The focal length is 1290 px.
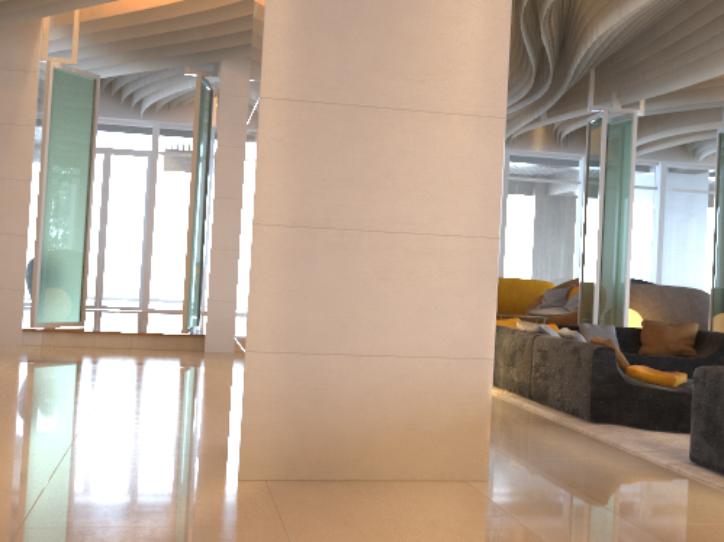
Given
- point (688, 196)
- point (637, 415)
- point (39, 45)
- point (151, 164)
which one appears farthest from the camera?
point (688, 196)

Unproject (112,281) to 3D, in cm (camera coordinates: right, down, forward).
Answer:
(-429, 18, 2338)

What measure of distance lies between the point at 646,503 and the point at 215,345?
10378 mm

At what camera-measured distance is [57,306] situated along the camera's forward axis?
16436 millimetres

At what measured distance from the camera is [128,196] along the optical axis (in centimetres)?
2340

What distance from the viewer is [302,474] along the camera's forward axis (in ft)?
21.3

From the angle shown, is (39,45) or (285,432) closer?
(285,432)

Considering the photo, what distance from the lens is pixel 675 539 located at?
5195mm

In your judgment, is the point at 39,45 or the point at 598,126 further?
the point at 598,126

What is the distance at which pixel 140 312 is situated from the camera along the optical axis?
22.9 metres

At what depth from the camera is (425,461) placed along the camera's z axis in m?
6.57

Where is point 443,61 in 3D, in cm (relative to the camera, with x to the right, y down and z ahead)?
(41, -107, 657)

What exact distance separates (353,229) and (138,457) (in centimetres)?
176

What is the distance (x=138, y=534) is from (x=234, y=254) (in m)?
11.0

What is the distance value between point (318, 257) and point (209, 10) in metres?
8.87

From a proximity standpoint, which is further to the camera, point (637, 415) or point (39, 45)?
point (39, 45)

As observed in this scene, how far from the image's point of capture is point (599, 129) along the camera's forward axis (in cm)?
1718

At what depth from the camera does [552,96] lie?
57.4 feet

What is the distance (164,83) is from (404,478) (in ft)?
44.0

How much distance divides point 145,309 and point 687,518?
18.3 meters

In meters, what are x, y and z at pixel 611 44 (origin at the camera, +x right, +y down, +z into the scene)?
(2.82, -2.59, 14.36)

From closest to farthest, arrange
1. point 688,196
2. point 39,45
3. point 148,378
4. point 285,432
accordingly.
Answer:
point 285,432
point 148,378
point 39,45
point 688,196

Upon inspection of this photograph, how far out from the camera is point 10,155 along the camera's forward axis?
1593 cm
